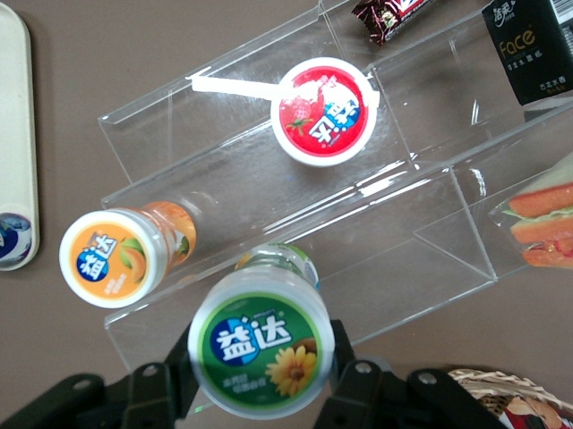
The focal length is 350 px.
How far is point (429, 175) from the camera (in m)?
0.204
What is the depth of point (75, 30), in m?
0.339
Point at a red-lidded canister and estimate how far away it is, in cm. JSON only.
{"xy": [324, 112], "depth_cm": 17.7}
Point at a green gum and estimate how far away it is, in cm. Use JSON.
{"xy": [259, 353], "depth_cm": 12.2}
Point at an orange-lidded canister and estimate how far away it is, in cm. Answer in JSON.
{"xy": [111, 256], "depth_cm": 18.7}
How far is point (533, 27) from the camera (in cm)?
20.4
